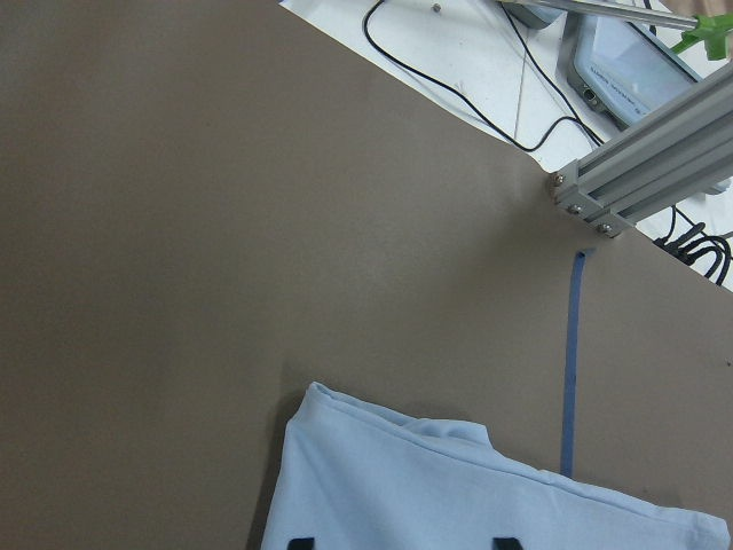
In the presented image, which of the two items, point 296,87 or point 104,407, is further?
point 296,87

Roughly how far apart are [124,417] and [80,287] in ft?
0.200

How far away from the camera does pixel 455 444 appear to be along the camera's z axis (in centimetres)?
30.0

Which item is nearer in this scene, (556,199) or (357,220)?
(357,220)

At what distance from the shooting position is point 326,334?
286mm

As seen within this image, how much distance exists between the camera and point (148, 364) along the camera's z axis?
0.238 m

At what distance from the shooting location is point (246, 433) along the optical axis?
0.815 ft

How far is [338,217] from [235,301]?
84mm

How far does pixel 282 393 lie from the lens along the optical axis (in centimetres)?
26.3

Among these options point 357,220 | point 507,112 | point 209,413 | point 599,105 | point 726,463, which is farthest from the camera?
point 599,105

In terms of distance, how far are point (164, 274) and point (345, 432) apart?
11.9 cm

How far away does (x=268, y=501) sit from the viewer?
24.3 centimetres

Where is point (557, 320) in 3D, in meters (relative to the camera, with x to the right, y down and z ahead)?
(0.134, 0.030, 0.375)

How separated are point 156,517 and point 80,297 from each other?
0.100 m

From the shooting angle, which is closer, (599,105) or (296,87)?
(296,87)

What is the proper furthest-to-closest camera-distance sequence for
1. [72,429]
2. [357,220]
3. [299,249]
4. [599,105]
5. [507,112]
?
[599,105] → [507,112] → [357,220] → [299,249] → [72,429]

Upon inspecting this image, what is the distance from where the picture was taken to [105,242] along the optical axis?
24.8 centimetres

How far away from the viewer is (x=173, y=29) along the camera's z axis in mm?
306

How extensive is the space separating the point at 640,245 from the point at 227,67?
360 millimetres

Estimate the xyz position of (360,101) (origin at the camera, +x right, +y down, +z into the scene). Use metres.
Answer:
(-0.005, -0.118, 0.357)

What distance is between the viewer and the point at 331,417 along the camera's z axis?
0.269m

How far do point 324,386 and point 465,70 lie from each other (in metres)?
0.461

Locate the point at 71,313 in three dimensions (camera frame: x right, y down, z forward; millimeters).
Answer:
(-128, 15, 231)
